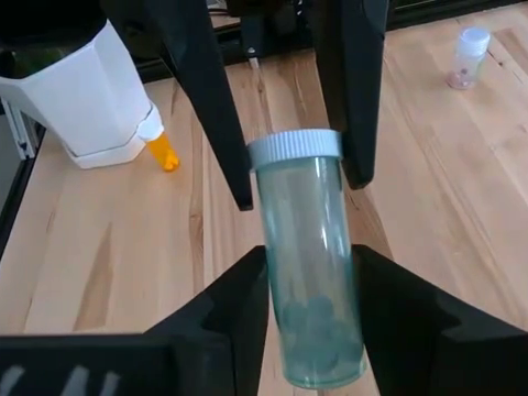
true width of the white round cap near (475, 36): 0.030m
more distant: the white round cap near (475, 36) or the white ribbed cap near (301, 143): the white round cap
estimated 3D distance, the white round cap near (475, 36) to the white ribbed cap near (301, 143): 0.379m
